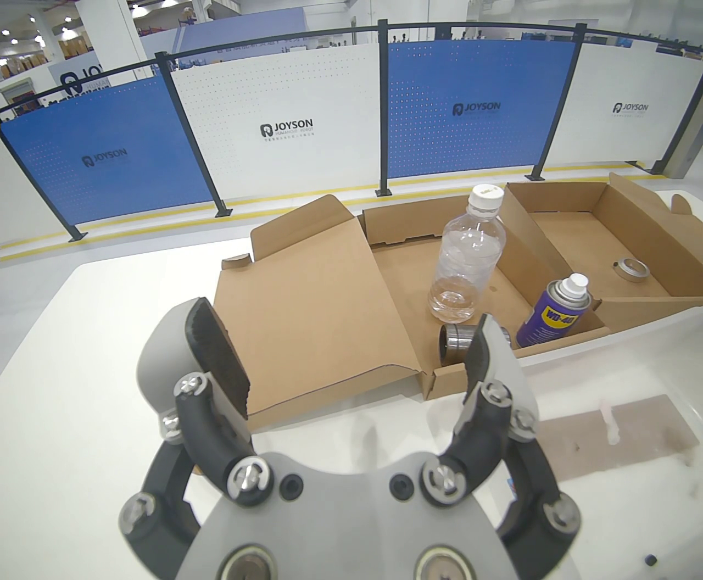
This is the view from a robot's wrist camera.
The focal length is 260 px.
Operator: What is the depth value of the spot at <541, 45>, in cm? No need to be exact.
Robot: 162 cm
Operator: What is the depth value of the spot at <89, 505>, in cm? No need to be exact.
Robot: 25 cm
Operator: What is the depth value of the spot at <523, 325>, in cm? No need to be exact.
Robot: 32 cm
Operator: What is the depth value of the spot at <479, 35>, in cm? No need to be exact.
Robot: 168 cm
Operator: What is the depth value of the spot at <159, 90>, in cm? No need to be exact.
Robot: 166 cm
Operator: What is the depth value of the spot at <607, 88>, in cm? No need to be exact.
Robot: 179 cm
